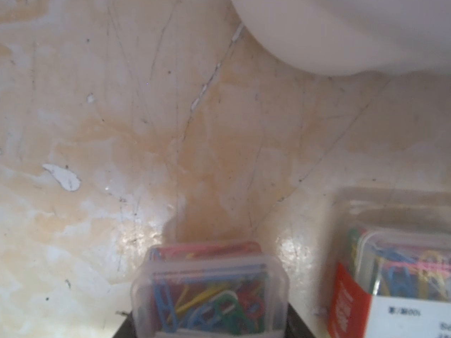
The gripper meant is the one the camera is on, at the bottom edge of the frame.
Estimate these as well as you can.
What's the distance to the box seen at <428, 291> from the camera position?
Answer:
Close to 3.3 inches.
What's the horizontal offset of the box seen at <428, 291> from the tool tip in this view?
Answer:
Close to 3.0 inches to the right.
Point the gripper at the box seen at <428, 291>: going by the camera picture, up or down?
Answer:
Up.
